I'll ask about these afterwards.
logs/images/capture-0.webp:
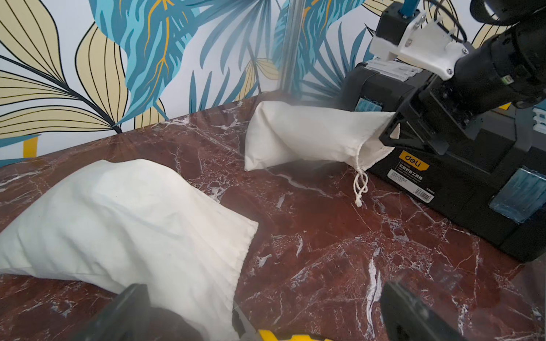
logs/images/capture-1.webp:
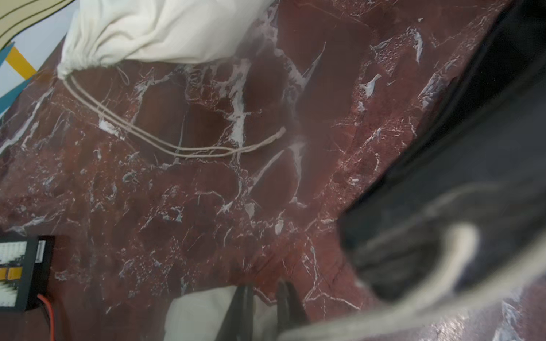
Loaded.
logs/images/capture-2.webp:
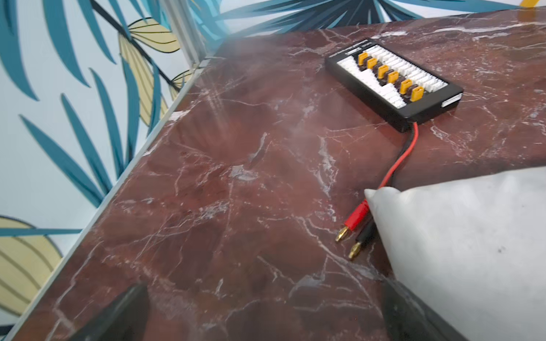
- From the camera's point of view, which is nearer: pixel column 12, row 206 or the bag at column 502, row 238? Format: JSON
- {"value": "bag at column 502, row 238"}
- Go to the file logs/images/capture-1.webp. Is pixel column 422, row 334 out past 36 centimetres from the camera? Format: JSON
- {"value": false}
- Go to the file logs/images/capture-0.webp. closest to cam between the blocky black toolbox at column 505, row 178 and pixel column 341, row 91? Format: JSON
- {"value": "blocky black toolbox at column 505, row 178"}
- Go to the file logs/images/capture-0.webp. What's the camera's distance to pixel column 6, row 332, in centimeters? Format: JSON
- {"value_cm": 24.9}
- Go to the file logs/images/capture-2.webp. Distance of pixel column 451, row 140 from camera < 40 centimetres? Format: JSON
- {"value": true}
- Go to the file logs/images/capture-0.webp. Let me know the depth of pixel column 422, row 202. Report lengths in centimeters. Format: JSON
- {"value_cm": 49.7}
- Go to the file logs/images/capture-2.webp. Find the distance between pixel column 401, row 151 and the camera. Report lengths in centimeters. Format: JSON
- {"value_cm": 23.1}
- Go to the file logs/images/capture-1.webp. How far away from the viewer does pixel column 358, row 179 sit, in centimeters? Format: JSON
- {"value_cm": 23.0}
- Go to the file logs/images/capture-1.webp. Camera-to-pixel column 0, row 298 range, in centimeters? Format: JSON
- {"value_cm": 24.8}
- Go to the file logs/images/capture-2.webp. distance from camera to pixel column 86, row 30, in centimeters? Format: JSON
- {"value_cm": 29.2}
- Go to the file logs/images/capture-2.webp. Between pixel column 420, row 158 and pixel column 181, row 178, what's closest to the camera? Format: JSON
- {"value": "pixel column 420, row 158"}
